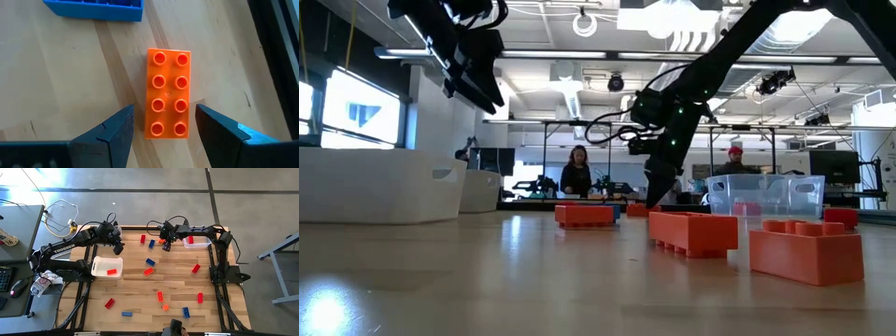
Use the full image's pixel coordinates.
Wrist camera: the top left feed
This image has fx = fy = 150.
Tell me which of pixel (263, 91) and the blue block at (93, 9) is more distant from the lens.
pixel (263, 91)
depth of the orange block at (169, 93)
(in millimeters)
approximately 106mm
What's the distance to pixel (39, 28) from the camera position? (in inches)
approximately 4.6in
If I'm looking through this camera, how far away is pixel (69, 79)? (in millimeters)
approximately 119mm
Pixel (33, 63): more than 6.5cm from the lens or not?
yep
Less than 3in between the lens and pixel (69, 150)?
yep
